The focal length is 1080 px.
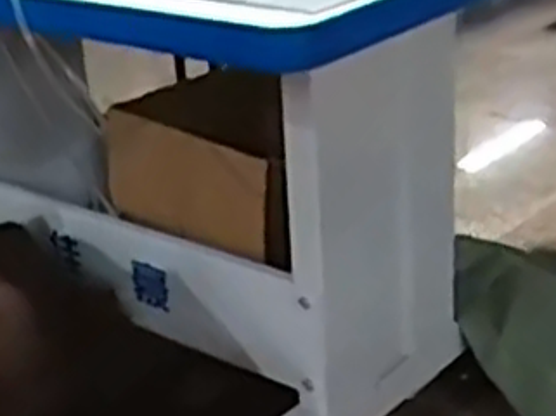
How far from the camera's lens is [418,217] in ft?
4.909

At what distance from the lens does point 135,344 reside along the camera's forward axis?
142.0 centimetres

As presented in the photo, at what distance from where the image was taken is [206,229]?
5.648 ft

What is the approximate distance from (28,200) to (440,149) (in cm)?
64.4

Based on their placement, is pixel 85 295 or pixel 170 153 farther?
pixel 170 153

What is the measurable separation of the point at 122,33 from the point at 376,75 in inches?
12.47

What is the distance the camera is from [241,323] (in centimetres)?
144.1

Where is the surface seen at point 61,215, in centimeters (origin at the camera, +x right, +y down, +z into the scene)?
(-32.9, 1.2, 164.9)

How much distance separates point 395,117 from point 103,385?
1.662 ft

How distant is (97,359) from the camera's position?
1.385 meters

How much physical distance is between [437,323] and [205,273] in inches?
14.02

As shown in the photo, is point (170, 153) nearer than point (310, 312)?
No

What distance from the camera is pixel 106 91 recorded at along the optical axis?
2.445 metres

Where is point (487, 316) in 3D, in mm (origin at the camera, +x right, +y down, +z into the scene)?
(301, 156, 1544)

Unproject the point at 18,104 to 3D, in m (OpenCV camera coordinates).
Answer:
(-0.424, -0.168, 1.780)

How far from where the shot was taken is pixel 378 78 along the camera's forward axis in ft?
4.241

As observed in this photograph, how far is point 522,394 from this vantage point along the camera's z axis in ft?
5.040

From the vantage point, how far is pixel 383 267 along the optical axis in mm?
1472

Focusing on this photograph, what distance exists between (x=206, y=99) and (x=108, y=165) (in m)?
0.324

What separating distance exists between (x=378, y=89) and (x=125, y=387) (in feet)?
1.644
